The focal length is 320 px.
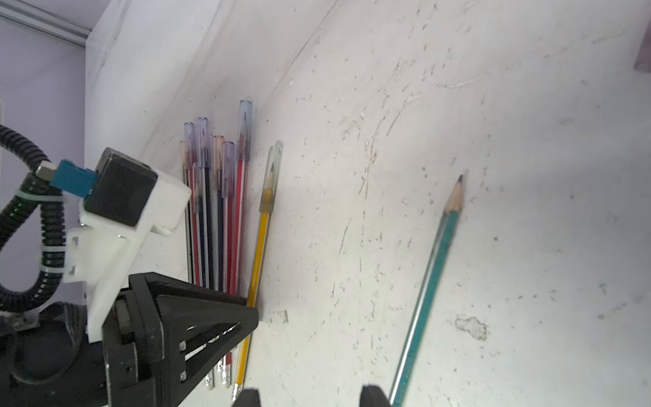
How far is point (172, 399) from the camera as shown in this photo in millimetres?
192

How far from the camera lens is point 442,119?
172mm

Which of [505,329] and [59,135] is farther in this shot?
[59,135]

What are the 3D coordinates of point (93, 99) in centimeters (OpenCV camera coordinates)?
(-42.6, -17.7, 57.5)

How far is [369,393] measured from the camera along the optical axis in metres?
0.087

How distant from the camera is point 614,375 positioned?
124 millimetres

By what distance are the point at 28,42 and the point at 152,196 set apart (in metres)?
0.690

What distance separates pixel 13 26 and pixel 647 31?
33.86 inches

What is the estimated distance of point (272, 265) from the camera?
245mm

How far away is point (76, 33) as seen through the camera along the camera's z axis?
631 mm

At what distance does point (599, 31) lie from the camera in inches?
5.36

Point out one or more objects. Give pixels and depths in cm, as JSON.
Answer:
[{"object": "green pencil", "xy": [425, 289], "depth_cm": 16.7}]

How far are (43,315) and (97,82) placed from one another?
1.771 ft

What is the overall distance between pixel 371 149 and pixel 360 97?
0.108 ft

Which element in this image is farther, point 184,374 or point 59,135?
point 59,135

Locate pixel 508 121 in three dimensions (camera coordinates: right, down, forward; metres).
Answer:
(0.082, -0.034, 0.153)

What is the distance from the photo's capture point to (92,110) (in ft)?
1.895

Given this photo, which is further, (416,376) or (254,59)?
(254,59)
